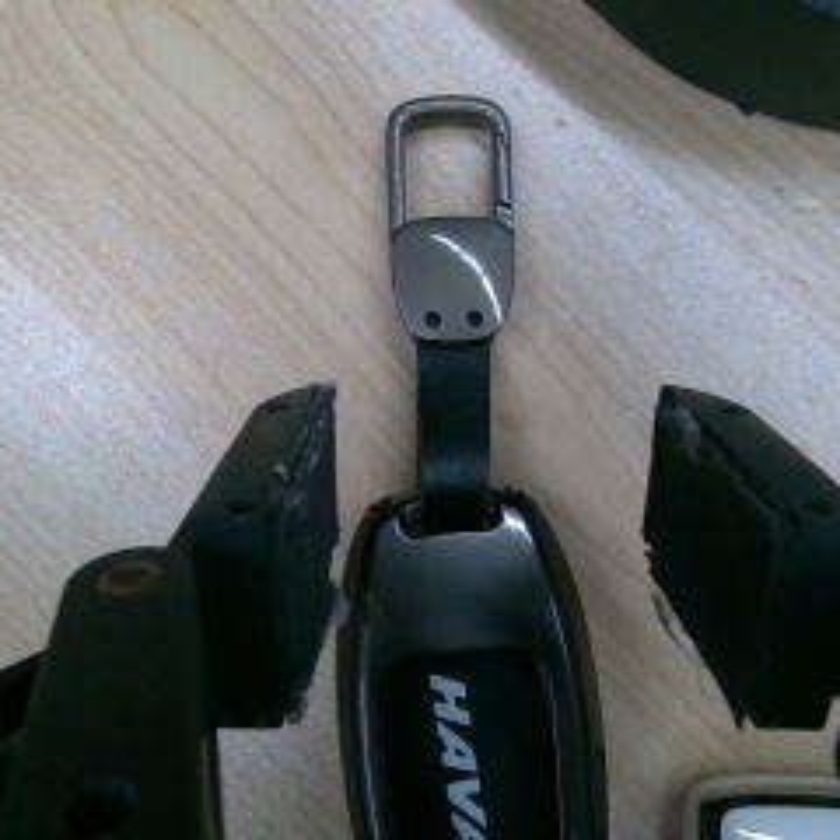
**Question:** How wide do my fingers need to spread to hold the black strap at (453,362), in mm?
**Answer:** Close to 11 mm.

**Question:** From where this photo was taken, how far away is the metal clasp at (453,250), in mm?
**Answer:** 125 mm.

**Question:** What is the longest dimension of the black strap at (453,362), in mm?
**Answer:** 30 mm, roughly.

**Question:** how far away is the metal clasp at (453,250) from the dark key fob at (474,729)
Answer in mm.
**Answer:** Around 75 mm, point to point.

